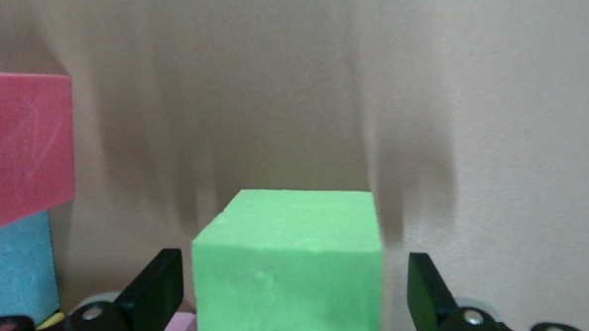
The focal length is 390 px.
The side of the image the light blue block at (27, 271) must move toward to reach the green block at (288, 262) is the right.
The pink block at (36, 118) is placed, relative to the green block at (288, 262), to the left in this shot.
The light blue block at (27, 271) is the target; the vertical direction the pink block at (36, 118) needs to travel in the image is down.
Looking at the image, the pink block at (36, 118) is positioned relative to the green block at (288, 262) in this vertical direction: up.
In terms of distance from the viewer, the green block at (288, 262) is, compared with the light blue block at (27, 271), closer.
